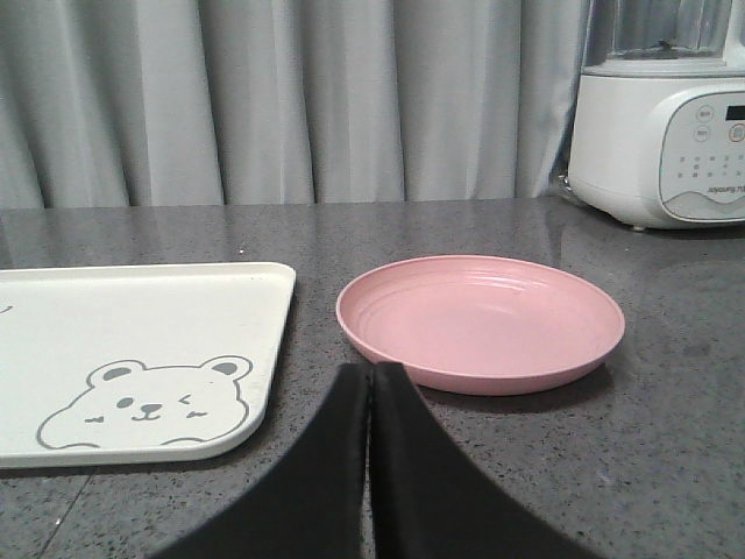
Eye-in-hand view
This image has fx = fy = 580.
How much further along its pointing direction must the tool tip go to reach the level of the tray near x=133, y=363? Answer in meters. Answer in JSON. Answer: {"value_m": 0.241}
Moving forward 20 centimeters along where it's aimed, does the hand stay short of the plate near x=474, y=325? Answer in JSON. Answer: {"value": true}
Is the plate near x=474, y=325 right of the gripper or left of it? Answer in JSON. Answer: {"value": "right"}
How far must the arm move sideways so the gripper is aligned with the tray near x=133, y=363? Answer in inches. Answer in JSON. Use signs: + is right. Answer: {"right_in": -6.3}
